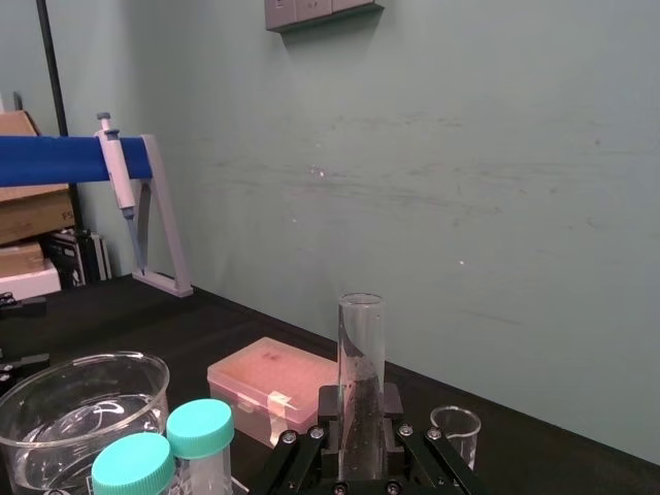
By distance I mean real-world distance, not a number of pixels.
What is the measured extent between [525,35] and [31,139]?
711 mm

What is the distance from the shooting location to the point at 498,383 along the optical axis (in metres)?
0.727

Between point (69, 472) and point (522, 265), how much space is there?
635mm

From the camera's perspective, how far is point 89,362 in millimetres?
281

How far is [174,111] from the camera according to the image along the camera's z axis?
1.157m

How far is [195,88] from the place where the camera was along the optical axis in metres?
1.077

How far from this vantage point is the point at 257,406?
14.01 inches

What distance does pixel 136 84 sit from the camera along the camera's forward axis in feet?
4.100

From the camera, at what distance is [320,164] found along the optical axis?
869mm

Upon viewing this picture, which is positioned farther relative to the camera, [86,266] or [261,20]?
[86,266]

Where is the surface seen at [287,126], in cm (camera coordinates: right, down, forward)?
(-10.4, -28.5, 90.4)

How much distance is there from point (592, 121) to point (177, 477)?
0.634m

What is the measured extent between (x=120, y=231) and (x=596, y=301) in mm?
1593

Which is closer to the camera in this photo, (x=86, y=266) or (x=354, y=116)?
(x=354, y=116)

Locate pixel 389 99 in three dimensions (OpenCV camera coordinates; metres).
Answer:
(0.100, -0.281, 0.735)

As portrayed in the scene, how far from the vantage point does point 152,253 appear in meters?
1.411

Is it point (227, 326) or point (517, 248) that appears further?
point (517, 248)
